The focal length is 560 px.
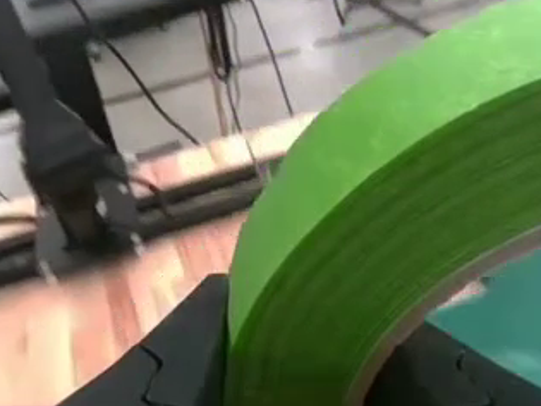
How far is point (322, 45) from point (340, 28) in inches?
8.76

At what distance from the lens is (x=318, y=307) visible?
0.070m

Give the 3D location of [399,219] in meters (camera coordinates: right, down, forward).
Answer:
(0.014, 0.002, 0.064)

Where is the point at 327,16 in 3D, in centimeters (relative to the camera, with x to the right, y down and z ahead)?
(31.4, -105.2, 317.2)

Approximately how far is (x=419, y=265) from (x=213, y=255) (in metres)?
0.563

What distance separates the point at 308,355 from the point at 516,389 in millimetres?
24

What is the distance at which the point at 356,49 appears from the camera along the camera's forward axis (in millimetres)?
2820

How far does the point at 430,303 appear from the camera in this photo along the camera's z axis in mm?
70

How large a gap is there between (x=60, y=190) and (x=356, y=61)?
2333 mm

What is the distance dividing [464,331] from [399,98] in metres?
0.424

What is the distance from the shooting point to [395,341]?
75 millimetres

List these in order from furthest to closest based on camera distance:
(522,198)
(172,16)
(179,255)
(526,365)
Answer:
(172,16), (179,255), (526,365), (522,198)

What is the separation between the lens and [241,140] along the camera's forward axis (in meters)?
0.772

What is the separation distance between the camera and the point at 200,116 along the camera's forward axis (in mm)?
2184

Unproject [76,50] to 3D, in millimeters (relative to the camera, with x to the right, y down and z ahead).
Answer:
(-326, -255, 912)

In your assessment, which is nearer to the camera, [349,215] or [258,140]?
[349,215]

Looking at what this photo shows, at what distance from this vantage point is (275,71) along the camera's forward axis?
2676 millimetres

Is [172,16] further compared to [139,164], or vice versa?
[172,16]

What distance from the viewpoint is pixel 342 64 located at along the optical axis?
269.7 cm

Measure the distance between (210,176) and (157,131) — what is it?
1484 millimetres

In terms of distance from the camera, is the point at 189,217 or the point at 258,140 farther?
the point at 258,140

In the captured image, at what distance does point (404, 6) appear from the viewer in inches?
126.36

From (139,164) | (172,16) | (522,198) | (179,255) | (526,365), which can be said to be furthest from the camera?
(172,16)
